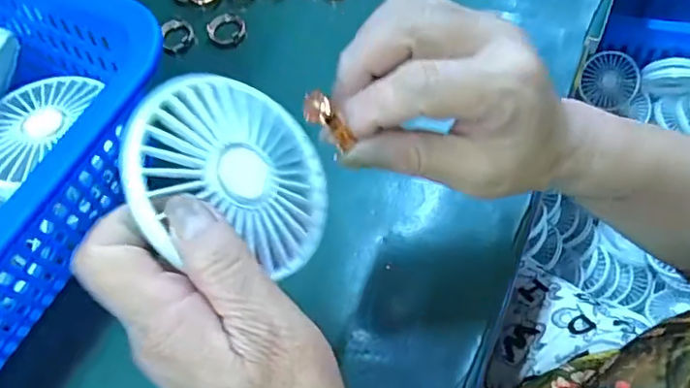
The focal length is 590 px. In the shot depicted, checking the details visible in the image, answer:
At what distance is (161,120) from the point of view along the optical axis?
0.729ft

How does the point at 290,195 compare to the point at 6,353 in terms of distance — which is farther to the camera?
the point at 6,353

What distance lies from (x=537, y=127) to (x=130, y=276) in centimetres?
16.2

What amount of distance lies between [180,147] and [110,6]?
13.7cm

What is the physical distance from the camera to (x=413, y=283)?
447 mm

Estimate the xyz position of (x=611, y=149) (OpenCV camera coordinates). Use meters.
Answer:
(0.129, -0.021, 0.284)

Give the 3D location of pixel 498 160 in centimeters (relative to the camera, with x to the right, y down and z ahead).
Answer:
(6.3, -1.4, 23.9)

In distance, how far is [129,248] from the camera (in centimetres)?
20.5

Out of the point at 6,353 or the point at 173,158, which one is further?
the point at 6,353

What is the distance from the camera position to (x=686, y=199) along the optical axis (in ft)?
0.963

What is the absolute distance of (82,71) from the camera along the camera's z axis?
0.368 m

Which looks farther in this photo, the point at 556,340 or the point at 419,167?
the point at 556,340

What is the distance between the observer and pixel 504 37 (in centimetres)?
22.7

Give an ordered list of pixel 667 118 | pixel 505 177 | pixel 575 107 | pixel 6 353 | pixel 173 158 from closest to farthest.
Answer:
pixel 173 158, pixel 505 177, pixel 575 107, pixel 6 353, pixel 667 118

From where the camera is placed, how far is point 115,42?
0.329 meters

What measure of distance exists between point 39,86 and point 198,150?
193 millimetres

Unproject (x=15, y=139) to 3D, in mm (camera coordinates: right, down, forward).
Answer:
(-188, -31, 334)

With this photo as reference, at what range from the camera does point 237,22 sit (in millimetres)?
441

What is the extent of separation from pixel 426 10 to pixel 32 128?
9.52 inches

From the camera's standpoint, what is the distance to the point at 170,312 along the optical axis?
0.624 ft

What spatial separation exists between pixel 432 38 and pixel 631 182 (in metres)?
0.134

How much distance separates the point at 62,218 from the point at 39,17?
0.128 metres

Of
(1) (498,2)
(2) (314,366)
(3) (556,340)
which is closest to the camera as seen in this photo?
(2) (314,366)
